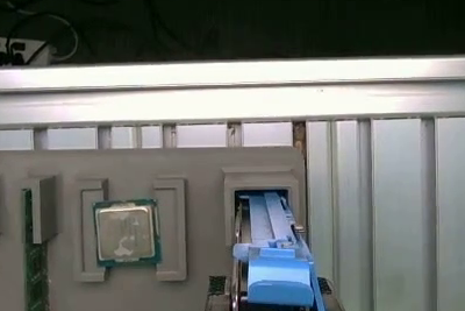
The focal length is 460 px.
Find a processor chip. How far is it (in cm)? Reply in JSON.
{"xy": [123, 223], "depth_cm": 26.3}
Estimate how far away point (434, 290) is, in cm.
28.7
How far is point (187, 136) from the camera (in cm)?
28.3
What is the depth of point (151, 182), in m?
0.27
